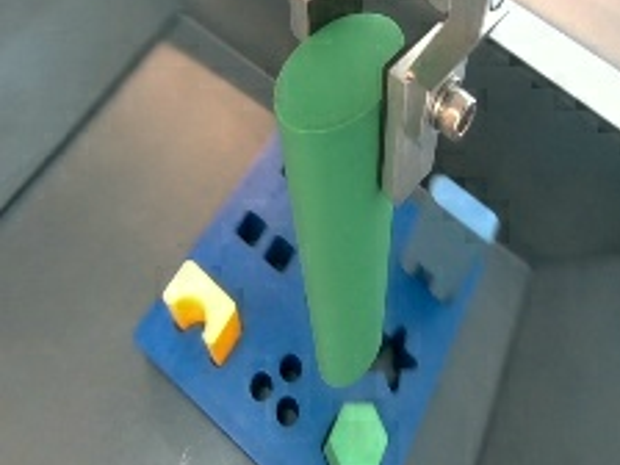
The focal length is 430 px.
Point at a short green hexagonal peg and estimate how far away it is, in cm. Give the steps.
Location: (358, 441)
Edge pixels: (327, 442), (386, 442)
Apparent size = 386 - 327 = 59 px
Physical size ≈ 4.1 cm
Distance from the camera = focal length * physical size / apparent size = 430 * 4.1 / 59 = 29.9 cm
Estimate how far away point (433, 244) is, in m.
0.355
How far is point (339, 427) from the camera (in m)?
0.304
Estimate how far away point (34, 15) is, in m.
0.439
